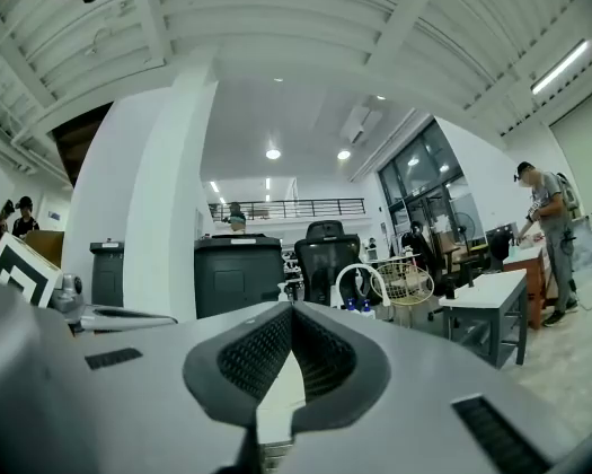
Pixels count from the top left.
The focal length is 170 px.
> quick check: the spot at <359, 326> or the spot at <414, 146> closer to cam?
spot at <359, 326>
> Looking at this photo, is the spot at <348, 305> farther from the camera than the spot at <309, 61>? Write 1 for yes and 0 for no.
0
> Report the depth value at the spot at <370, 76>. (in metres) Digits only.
1.083
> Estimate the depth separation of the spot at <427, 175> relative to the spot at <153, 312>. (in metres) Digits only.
3.756
